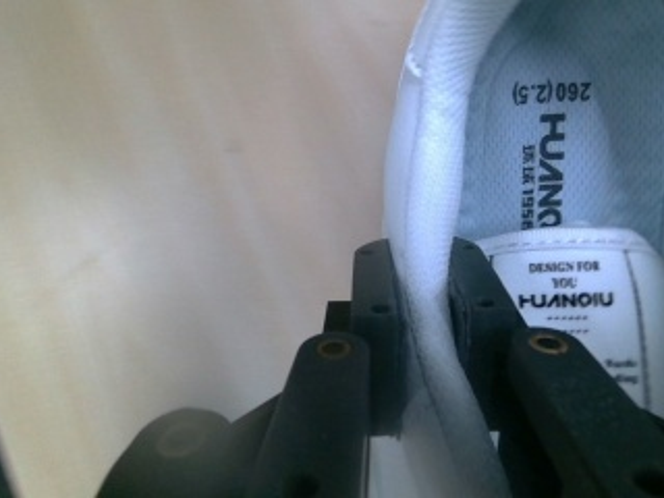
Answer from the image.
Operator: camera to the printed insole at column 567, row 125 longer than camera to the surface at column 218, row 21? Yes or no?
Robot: no
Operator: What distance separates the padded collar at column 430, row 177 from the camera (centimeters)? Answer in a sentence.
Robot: The padded collar at column 430, row 177 has a depth from the camera of 9.6 centimeters.
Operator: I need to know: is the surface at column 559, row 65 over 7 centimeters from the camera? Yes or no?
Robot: yes
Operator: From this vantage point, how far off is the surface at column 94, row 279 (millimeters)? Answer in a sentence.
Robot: The surface at column 94, row 279 sits 214 millimeters from the camera.
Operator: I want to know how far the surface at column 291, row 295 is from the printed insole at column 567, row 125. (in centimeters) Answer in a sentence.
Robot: The segment joining the surface at column 291, row 295 and the printed insole at column 567, row 125 has a length of 12.8 centimeters.
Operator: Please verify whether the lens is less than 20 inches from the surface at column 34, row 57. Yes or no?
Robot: yes
